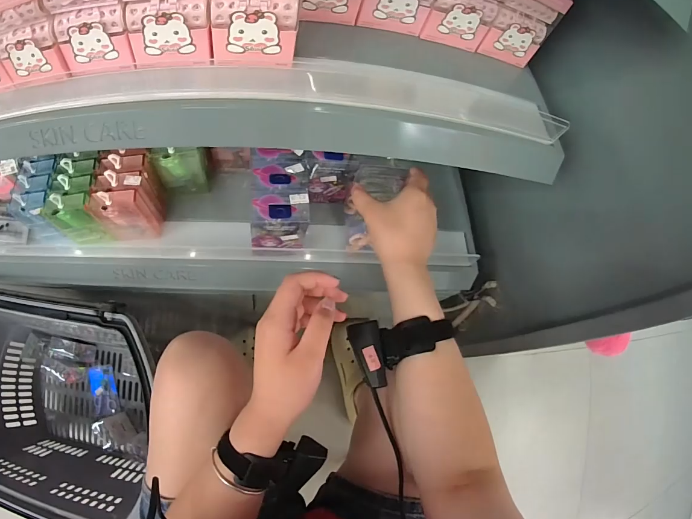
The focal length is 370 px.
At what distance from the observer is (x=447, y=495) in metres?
0.28

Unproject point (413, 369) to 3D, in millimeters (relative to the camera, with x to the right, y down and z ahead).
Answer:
(69, 107, 351)

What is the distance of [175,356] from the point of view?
1.146 feet

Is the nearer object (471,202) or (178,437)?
(178,437)

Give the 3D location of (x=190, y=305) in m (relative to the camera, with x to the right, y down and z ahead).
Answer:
(-0.365, 0.110, 0.820)

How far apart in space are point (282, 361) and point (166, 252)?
0.30 metres

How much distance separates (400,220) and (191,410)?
29.5cm

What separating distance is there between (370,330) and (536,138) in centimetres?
28.0

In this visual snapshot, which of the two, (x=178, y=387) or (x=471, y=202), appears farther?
(x=471, y=202)

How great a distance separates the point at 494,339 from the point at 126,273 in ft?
2.07

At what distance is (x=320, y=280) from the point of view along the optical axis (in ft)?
1.07

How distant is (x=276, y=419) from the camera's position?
0.946 feet

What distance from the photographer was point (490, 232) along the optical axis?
63.2 cm

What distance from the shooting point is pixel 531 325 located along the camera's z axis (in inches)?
21.89

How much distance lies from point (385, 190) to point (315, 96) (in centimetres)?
19.9

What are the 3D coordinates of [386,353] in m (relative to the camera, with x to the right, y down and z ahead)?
(0.042, 0.095, 0.367)

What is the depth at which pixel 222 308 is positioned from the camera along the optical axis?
821 mm

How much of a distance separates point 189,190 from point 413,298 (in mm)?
365

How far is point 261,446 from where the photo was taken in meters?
0.29

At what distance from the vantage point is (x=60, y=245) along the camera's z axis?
1.417 ft
